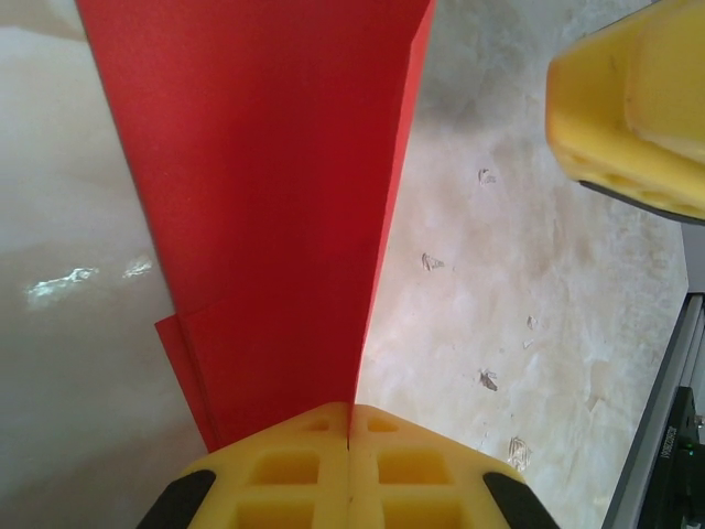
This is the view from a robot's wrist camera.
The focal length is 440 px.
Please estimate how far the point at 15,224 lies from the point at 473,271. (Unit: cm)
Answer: 14 cm
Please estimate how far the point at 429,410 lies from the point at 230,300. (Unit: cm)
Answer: 8 cm
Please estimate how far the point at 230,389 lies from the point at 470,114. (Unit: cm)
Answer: 14 cm
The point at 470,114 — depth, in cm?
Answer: 17 cm
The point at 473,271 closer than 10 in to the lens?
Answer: yes
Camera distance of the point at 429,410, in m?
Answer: 0.14 m
